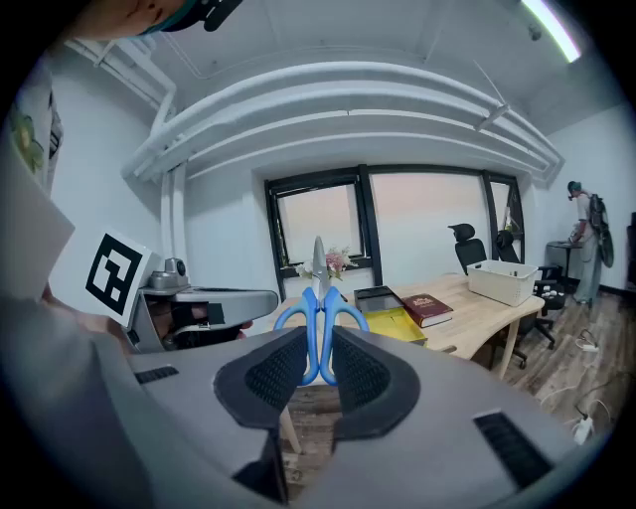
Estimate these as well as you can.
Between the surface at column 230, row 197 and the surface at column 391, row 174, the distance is 1.5 meters.
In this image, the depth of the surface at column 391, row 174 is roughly 1.3 meters.
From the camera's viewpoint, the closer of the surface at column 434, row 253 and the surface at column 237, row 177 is the surface at column 237, row 177.
